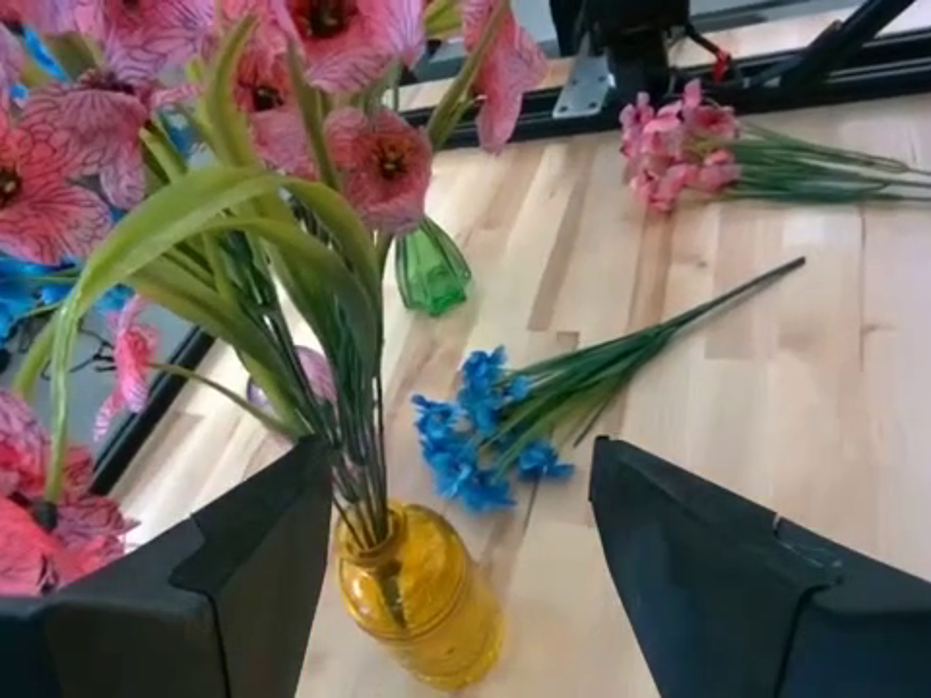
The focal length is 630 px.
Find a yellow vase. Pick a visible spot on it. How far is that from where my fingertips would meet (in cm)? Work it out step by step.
Where the fingertips would meet: pixel (465, 464), depth ≈ 11.0 cm
Yellow vase: pixel (416, 592), depth ≈ 28.4 cm
Forward = object depth − fingertip depth = 28.4 − 11.0 = 17.4 cm
Right of the fingertips ≈ -0.6 cm
Down from the fingertips ≈ 8.9 cm
Total distance = √(forward² + right² + down²) = √(17.4² + (-0.6)² + 8.9²) = 19.6 cm
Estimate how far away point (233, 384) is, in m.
0.576
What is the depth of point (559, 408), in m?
0.428
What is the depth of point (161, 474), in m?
0.529
